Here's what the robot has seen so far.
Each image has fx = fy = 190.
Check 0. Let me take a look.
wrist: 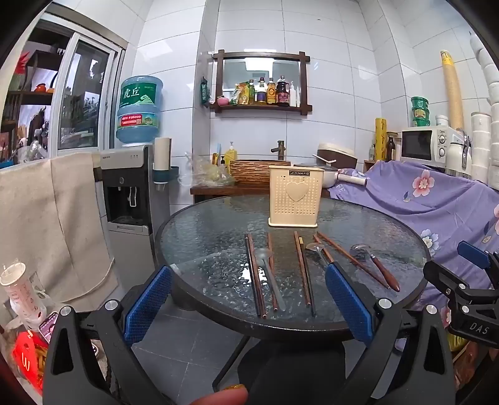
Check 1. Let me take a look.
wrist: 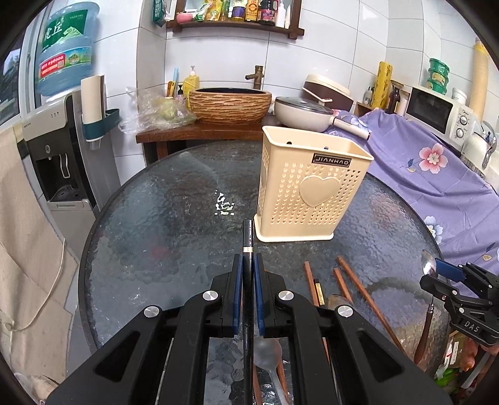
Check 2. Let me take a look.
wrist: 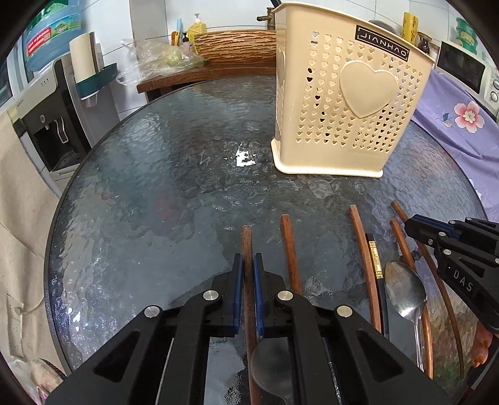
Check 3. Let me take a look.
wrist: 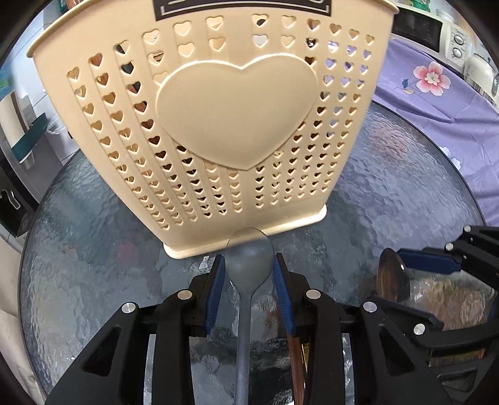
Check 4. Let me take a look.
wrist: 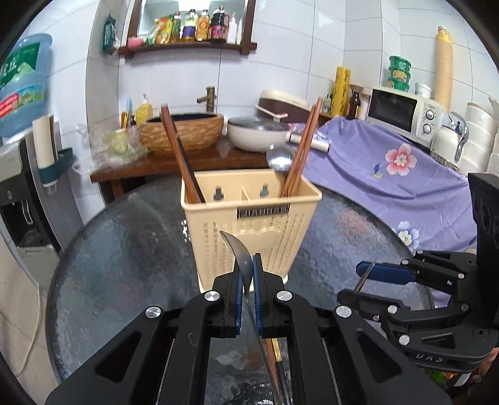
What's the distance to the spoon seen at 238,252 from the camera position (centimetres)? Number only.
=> 10.6
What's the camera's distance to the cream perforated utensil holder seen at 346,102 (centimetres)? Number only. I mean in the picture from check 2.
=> 11.9
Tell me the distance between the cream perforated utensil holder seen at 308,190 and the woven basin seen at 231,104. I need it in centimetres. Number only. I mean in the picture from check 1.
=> 59.1
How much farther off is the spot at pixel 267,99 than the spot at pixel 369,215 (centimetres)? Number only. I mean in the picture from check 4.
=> 41.3
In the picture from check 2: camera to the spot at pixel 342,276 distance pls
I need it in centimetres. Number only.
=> 12.2
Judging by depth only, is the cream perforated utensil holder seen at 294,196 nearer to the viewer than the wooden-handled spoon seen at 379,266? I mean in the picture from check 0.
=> no
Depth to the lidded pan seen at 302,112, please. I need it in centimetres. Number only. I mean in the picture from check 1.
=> 69.3
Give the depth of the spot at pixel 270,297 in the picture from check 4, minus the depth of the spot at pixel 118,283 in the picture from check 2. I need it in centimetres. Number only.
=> -3.7
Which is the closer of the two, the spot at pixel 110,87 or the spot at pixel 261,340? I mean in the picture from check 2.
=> spot at pixel 261,340
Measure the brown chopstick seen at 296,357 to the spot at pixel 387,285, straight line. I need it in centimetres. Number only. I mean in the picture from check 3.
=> 7.2
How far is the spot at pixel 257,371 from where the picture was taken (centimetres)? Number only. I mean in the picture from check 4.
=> 16.3
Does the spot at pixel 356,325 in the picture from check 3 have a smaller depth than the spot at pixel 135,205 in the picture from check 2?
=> yes
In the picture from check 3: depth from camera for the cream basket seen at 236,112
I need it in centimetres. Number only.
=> 5.9
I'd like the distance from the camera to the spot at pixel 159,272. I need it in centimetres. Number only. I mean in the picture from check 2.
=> 12.6
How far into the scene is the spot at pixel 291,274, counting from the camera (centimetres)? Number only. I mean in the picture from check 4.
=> 29.4
